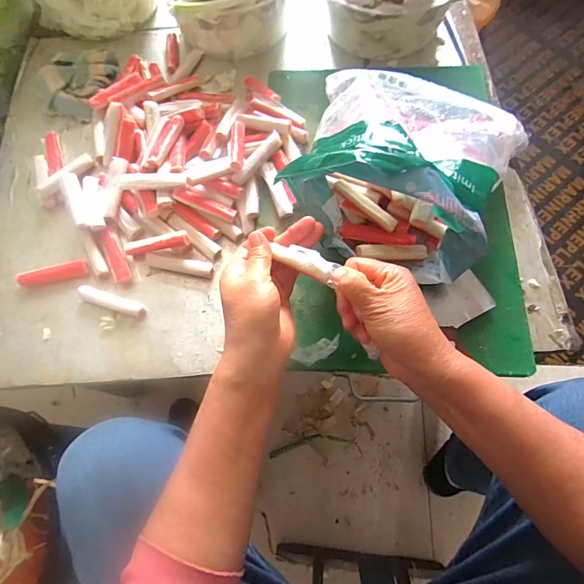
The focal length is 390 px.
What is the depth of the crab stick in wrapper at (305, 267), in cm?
37.7
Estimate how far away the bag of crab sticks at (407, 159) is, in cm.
45.4
